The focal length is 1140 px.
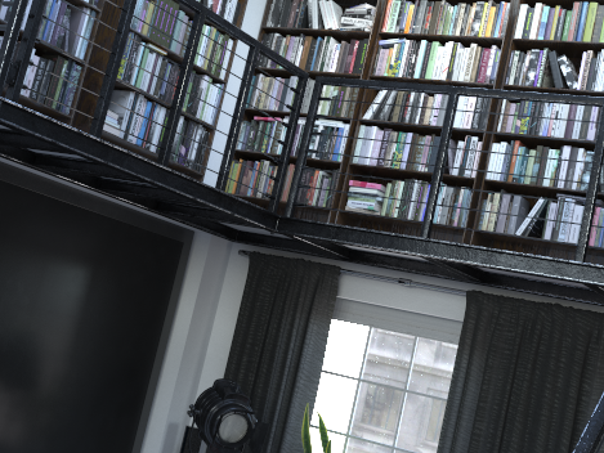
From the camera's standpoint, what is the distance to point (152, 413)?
24.3 ft

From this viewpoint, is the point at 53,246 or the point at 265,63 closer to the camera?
the point at 53,246

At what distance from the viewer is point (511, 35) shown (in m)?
6.64

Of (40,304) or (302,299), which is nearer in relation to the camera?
(40,304)

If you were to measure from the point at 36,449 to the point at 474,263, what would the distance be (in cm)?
271

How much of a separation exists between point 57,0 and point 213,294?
2.54 meters

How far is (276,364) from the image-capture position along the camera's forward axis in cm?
717

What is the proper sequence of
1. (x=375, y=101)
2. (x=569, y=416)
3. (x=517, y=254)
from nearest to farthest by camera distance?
(x=517, y=254)
(x=569, y=416)
(x=375, y=101)

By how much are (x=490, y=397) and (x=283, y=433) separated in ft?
4.45

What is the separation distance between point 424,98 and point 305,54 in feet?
3.08

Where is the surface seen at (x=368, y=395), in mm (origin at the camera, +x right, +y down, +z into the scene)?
(411, 1033, 7105)

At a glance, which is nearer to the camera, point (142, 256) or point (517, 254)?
point (517, 254)

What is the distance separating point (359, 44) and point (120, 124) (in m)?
1.79

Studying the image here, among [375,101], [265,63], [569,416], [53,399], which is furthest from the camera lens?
[265,63]

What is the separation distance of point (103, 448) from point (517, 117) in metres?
3.17

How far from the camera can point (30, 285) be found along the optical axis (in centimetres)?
632

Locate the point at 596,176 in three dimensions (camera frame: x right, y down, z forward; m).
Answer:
(1.43, -0.24, 5.54)

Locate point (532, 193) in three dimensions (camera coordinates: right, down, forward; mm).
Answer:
(1334, -192, 6606)

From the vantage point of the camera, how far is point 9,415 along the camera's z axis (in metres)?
6.34

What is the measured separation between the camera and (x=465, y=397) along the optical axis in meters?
6.50

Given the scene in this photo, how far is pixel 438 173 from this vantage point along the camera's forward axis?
5971 millimetres

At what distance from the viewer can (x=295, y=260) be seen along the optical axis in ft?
23.9

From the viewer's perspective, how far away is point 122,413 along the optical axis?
23.5 feet
